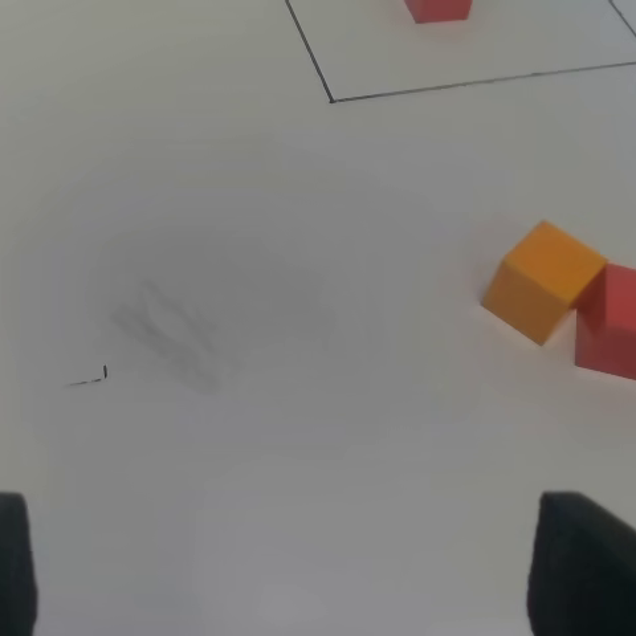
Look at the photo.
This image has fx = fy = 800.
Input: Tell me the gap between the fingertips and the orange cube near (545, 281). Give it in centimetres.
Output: 29.4 cm.
